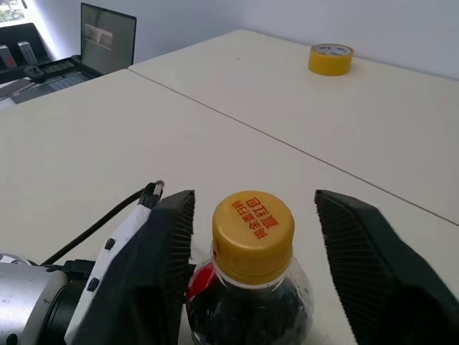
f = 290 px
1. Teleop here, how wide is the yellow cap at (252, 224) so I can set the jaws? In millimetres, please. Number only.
26
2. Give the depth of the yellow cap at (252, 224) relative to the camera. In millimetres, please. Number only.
94
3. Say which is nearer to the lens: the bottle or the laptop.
bottle
